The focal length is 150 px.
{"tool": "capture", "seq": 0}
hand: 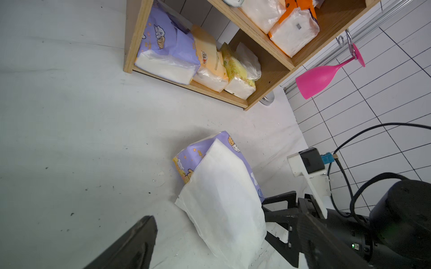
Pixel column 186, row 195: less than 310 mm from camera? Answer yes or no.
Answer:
yes
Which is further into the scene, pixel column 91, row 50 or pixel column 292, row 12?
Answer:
pixel column 292, row 12
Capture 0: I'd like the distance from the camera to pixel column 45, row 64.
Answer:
189 mm
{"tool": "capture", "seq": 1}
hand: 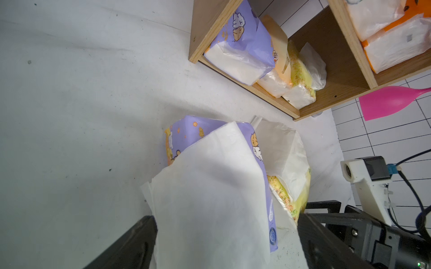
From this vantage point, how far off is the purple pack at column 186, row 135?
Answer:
129 mm
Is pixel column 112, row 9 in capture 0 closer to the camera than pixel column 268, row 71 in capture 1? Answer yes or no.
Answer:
no
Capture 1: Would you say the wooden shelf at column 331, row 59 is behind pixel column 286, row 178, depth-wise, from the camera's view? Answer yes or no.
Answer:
yes
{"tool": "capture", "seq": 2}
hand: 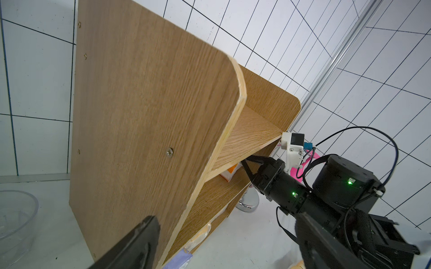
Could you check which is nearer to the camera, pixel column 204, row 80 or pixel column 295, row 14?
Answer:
pixel column 204, row 80
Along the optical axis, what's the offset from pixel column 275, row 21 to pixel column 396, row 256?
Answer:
-300 mm
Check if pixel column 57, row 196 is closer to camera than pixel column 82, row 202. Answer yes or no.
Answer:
no
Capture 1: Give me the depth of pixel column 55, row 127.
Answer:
118 mm
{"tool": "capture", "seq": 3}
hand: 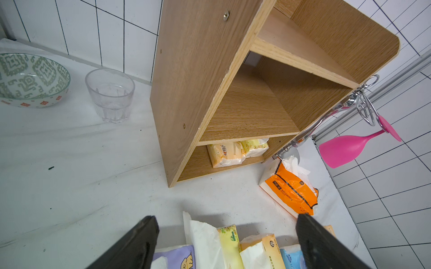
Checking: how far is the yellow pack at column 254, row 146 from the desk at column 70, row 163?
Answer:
407 mm
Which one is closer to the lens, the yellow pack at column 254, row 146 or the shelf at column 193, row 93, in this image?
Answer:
the shelf
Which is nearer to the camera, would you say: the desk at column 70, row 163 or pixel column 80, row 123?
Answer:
the desk at column 70, row 163
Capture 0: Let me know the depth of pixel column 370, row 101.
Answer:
634 mm
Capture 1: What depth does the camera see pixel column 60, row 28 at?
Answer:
136 mm
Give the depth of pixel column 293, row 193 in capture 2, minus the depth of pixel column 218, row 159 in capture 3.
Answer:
-120 mm
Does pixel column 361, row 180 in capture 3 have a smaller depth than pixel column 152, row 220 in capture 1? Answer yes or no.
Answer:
no
